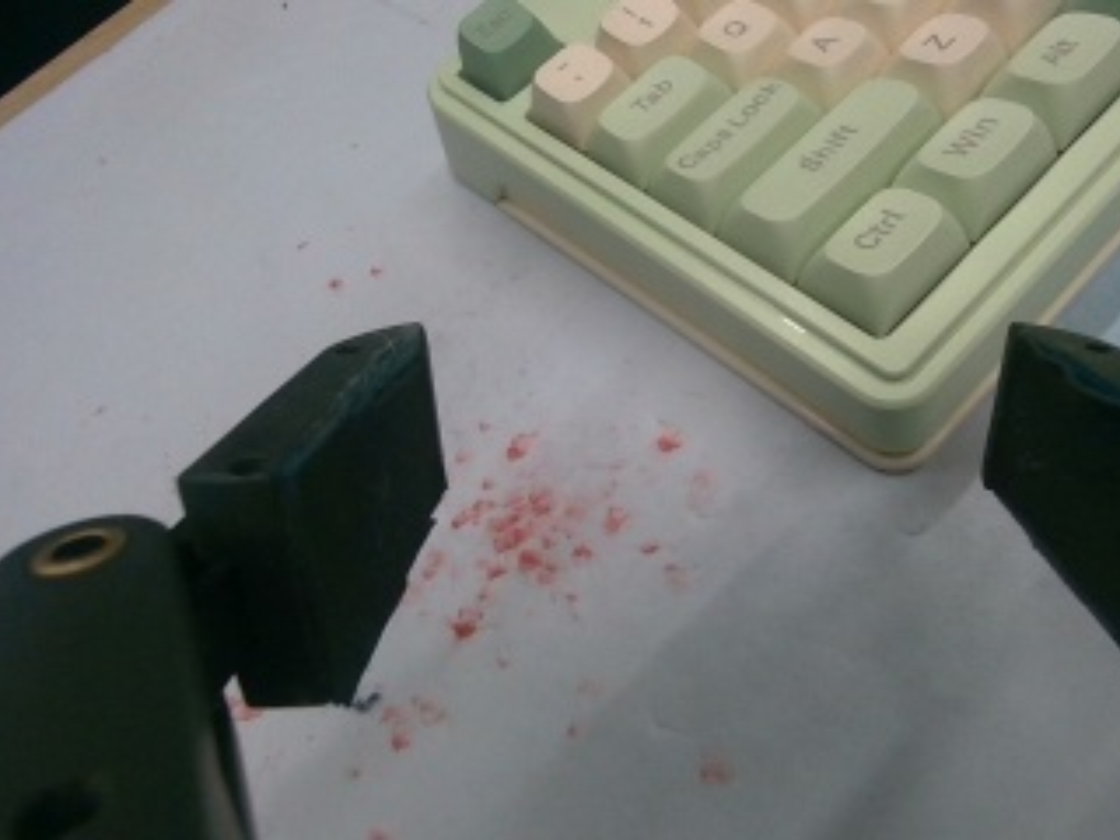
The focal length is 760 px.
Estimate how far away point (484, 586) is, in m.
0.14
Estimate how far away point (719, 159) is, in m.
0.14
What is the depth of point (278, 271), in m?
0.21
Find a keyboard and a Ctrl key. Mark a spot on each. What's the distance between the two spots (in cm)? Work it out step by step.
Keyboard: at (852, 176), depth ~ 12.6 cm
Ctrl key: at (894, 250), depth ~ 11.6 cm
Difference across the image ~ 1.5 cm
Depth difference = 12.6 - 11.6 = 1.0 cm
Straight-line distance = sqrt(difference across the image**2 + depth difference**2) = sqrt(1.5**2 + 1.0**2) = 1.8 cm
